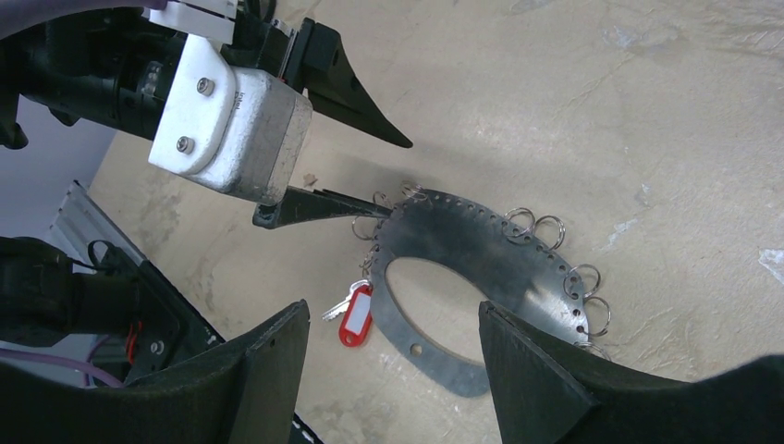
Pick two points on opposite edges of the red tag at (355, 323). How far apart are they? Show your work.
Real size: about 4.9 cm
Edge pixels: (347, 346), (370, 287)
Size in the image = sqrt((370 - 347)^2 + (346 - 287)^2) = 63 px
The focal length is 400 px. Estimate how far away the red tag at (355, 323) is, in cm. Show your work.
Distance from the camera = focal length * real size / size in the image = 400 * 4.9 / 63 = 31.1 cm
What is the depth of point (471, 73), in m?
0.318
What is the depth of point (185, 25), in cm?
11.5
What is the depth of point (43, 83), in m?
0.191
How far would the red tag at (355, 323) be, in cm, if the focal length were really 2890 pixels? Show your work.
Distance from the camera = focal length * real size / size in the image = 2890 * 4.9 / 63 = 224.8 cm
